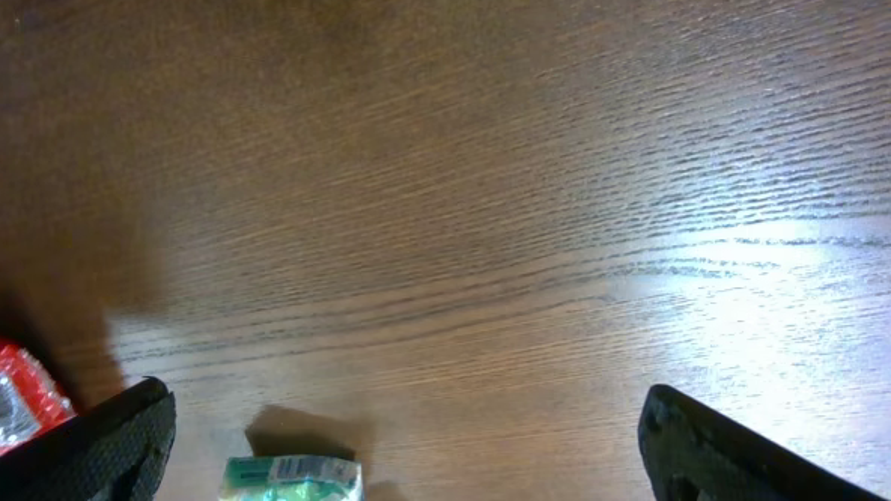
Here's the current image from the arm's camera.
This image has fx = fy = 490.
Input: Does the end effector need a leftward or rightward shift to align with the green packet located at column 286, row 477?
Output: left
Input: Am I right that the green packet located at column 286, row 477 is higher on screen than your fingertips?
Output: no
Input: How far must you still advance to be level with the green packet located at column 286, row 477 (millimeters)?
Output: 104
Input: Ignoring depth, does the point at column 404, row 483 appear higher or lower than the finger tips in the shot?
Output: lower
